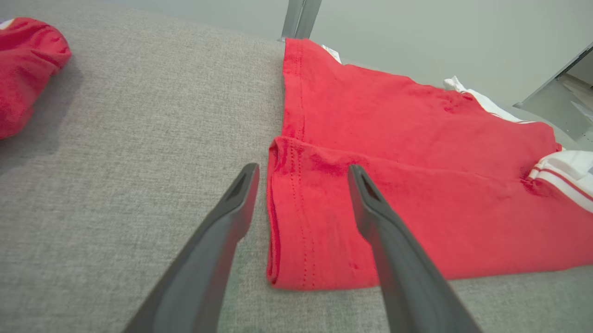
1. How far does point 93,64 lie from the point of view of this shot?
16.2 cm
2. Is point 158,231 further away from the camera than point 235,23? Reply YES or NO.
NO
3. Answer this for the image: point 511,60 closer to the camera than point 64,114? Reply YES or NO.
NO
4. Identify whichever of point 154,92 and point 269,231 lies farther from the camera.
Point 154,92
